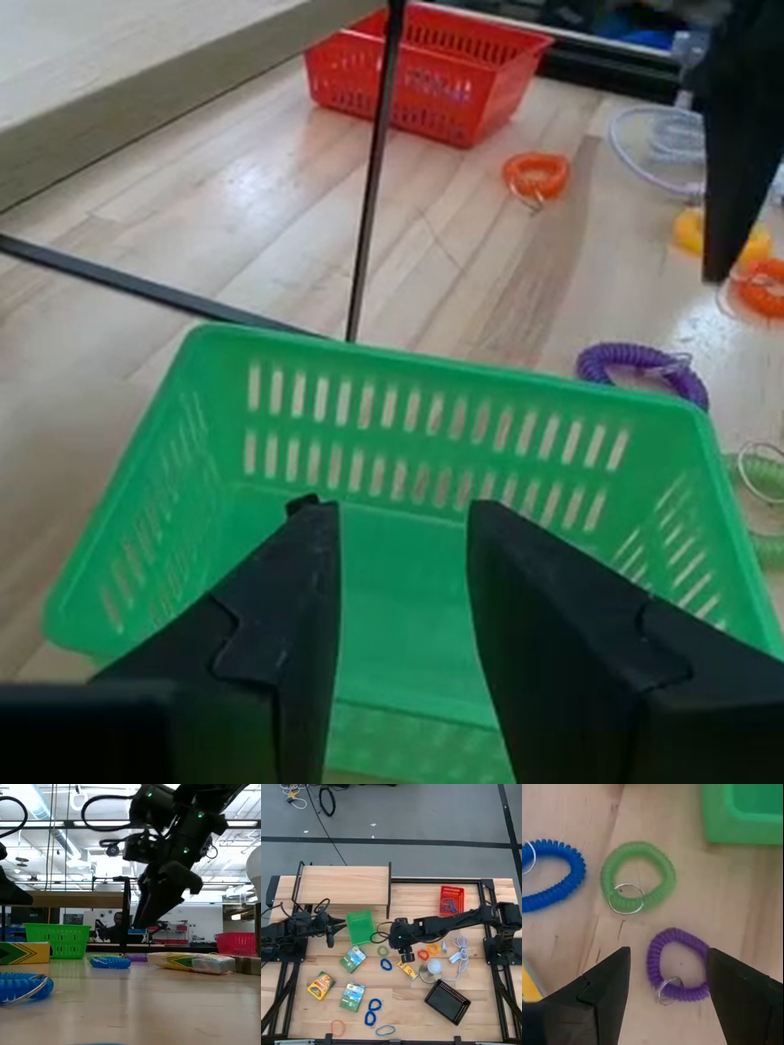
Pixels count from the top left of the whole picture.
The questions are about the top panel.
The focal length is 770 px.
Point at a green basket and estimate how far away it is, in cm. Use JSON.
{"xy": [401, 496], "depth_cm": 25.6}
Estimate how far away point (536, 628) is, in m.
0.078
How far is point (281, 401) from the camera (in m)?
0.241
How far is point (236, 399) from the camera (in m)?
0.241
